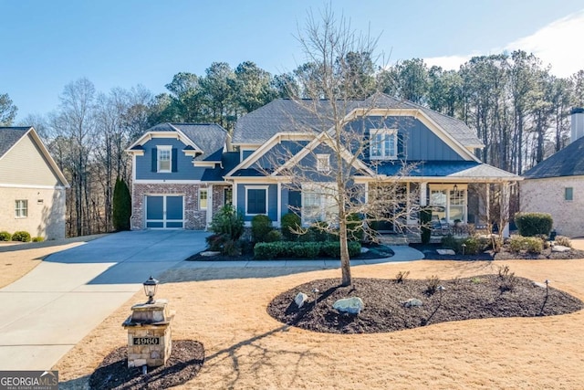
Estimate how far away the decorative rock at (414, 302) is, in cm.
616.0
